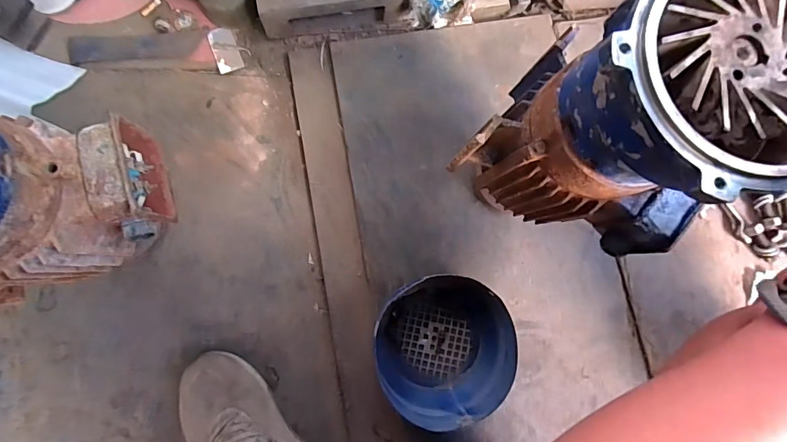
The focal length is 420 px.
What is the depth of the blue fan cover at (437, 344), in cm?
60.8
